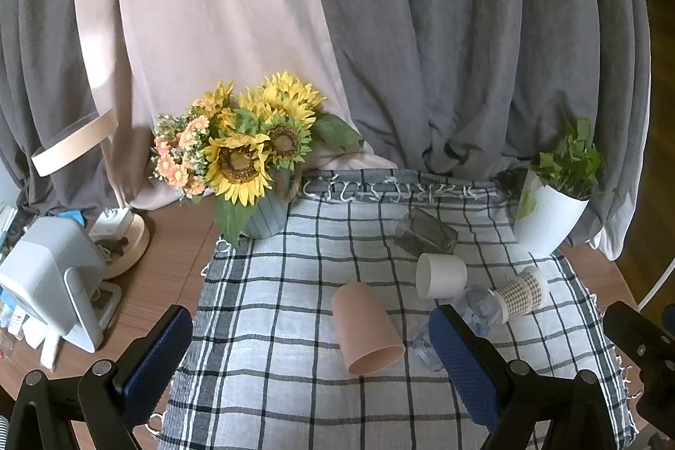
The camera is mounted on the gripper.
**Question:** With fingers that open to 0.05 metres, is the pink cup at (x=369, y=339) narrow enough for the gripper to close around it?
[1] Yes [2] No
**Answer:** 2

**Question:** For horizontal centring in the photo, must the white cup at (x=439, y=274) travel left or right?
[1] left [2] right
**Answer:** 1

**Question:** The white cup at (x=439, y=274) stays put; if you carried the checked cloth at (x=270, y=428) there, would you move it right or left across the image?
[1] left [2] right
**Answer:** 2

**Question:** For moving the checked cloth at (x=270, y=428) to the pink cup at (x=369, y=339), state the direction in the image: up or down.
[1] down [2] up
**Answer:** 2

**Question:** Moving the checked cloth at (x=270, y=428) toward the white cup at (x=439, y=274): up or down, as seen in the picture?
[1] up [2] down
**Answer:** 1

